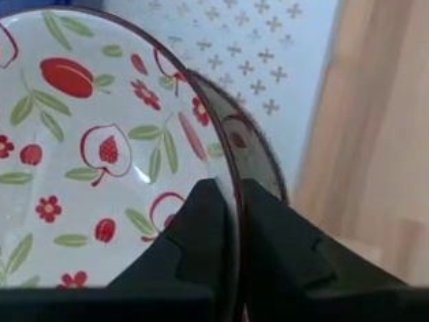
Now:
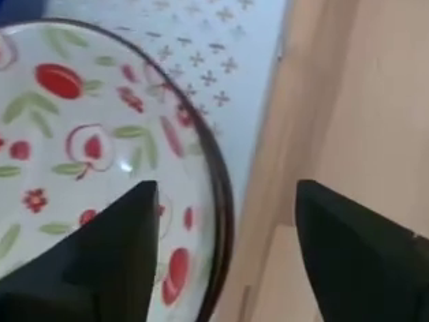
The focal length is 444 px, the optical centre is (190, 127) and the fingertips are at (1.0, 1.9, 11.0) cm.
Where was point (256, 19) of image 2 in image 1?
[305, 28]
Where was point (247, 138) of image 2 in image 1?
[296, 148]
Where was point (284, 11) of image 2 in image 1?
[334, 20]
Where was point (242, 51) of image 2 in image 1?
[291, 60]
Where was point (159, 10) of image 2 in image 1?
[209, 20]
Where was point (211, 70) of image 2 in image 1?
[260, 79]
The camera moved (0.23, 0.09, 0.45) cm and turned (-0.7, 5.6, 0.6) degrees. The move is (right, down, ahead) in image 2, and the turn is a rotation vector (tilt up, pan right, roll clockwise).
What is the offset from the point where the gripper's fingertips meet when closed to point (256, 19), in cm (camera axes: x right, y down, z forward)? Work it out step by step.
In image 1: (305, 28)
Lens distortion: small
Corrected for the turn = (305, 28) rotated by (0.7, -5.6, -0.6) degrees = (259, 23)
Parallax in y = 23 - 19 = 4 px, too small to triangulate
Depth: about 20.5 cm
Right of the camera = (x - centre x) * depth / focal length = (256 - 190) * 20.5 / 444 = 3.0 cm
Down from the camera = (y - centre y) * depth / focal length = (19 - 127) * 20.5 / 444 = -5.0 cm
Offset = (right, down, depth) - fingertips = (3.0, -5.0, 20.5) - (1.0, 1.9, 11.0) = (2.0, -6.9, 9.5) cm
Is that point where the fingertips would close? no
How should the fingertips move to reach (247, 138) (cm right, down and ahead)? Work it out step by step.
In image 1: (296, 148)
Lens distortion: small
Corrected for the turn = (296, 148) rotated by (0.7, -5.6, -0.6) degrees = (251, 141)
Parallax in x = 251 - 247 = 4 px, too small to triangulate
Depth: about 19.7 cm
Right of the camera = (x - centre x) * depth / focal length = (247 - 190) * 19.7 / 444 = 2.5 cm
Down from the camera = (y - centre y) * depth / focal length = (138 - 127) * 19.7 / 444 = 0.5 cm
Offset = (right, down, depth) - fingertips = (2.5, 0.5, 19.7) - (1.0, 1.9, 11.0) = (1.5, -1.4, 8.7) cm
Is that point where the fingertips would close? no
